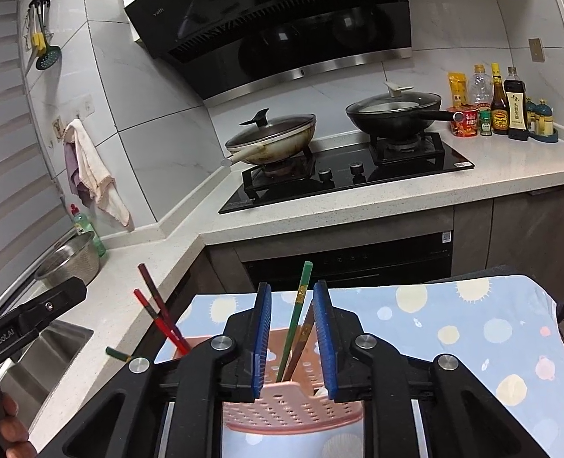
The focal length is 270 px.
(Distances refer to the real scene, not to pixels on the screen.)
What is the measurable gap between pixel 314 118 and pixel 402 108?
11.67 inches

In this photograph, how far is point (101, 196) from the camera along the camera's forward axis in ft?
2.326

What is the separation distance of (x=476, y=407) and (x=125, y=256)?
0.905 m

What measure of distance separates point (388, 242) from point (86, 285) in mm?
888

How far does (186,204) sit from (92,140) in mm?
401

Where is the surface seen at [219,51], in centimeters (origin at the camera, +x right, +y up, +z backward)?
(-23.8, 65.8, -83.4)

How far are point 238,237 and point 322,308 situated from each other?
62.7 cm

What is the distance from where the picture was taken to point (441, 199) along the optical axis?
1.792 feet

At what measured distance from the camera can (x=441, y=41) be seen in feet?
2.515

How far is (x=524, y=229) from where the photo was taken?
1.752ft

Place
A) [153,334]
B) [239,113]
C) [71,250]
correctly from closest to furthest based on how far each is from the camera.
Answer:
[153,334]
[71,250]
[239,113]

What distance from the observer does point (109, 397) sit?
0.171ft

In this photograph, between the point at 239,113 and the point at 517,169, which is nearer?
the point at 517,169

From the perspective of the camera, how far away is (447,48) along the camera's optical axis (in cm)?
77.4

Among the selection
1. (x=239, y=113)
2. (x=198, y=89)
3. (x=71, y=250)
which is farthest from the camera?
(x=239, y=113)

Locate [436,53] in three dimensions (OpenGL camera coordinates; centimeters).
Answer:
(62.6, 71.6, -80.2)

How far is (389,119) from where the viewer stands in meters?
0.676

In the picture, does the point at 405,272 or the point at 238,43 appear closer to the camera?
the point at 405,272

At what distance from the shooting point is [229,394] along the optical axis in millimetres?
66

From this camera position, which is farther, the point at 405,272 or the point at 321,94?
the point at 321,94

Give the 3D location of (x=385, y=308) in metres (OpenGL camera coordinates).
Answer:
(0.162, -0.126, -0.392)

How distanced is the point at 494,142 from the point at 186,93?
1199 mm

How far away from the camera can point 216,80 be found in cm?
95.6
